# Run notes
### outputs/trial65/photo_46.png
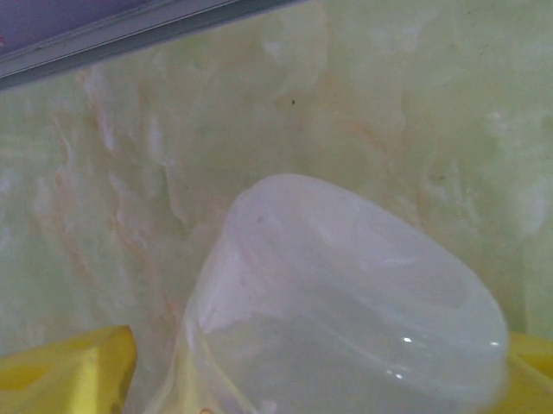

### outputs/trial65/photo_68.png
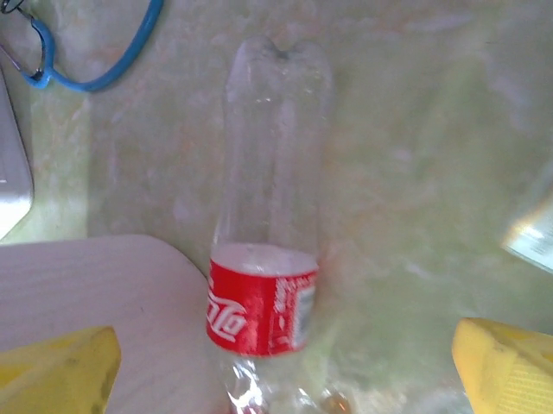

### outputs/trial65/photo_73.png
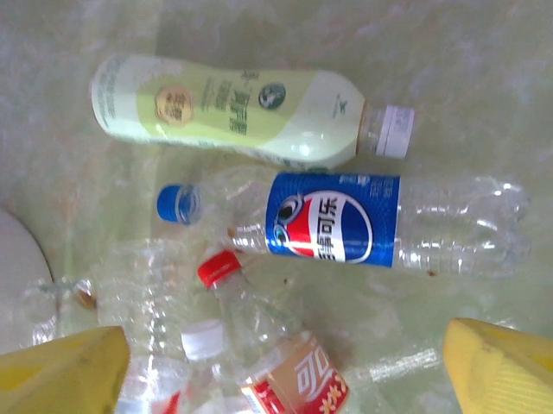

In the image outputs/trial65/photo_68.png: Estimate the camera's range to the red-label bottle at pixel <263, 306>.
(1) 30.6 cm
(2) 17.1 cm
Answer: 2
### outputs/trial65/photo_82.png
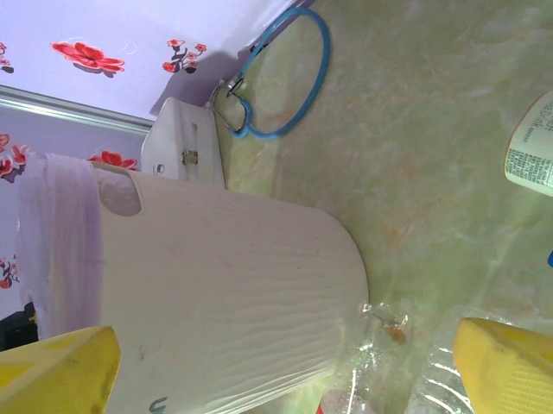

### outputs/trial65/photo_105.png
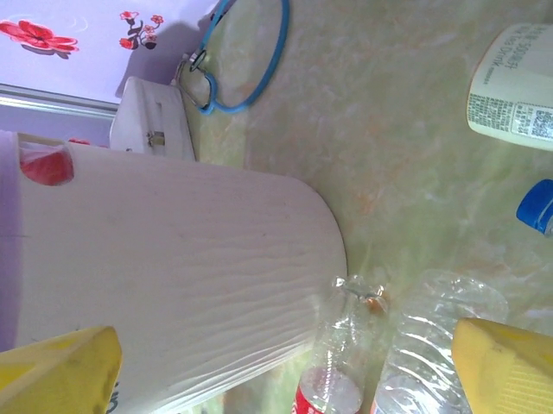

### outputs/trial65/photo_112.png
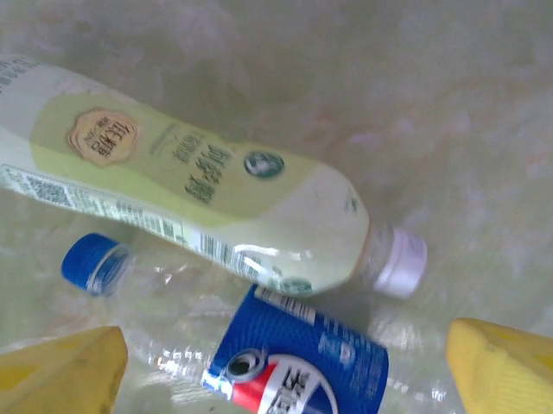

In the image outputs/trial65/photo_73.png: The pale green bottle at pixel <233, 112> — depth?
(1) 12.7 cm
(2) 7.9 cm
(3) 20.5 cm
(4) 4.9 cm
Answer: 3
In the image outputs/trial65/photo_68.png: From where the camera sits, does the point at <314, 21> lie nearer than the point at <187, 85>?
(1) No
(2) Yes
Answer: 2
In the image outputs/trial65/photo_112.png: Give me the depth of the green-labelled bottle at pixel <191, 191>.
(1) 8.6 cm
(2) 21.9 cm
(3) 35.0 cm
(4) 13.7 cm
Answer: 4
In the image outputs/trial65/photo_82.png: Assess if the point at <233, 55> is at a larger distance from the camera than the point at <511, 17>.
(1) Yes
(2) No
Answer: 1
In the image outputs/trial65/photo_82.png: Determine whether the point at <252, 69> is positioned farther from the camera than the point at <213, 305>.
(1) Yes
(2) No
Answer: 1
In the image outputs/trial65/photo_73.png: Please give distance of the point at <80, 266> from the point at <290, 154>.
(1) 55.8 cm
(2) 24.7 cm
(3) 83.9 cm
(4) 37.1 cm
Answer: 2
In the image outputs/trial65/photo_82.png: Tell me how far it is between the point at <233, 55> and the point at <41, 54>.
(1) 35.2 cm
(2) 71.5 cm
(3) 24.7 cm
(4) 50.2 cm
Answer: 1
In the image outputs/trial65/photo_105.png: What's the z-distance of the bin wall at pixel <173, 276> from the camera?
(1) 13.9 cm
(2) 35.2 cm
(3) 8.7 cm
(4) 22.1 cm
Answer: 4
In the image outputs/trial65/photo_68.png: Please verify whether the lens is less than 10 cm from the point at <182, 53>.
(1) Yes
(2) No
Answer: 2
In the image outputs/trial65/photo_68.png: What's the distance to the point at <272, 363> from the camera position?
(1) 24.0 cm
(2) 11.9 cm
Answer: 1
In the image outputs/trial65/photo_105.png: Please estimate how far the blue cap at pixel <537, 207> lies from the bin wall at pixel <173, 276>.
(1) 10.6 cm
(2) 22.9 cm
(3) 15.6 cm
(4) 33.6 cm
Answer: 2
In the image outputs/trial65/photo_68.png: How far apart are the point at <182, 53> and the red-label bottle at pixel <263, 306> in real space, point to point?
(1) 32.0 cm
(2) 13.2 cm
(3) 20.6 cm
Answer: 3
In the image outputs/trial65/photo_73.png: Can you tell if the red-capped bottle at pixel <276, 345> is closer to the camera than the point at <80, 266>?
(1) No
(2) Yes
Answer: 2
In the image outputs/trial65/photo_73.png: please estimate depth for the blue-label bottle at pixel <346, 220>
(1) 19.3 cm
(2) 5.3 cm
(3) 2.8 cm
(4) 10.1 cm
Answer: 1
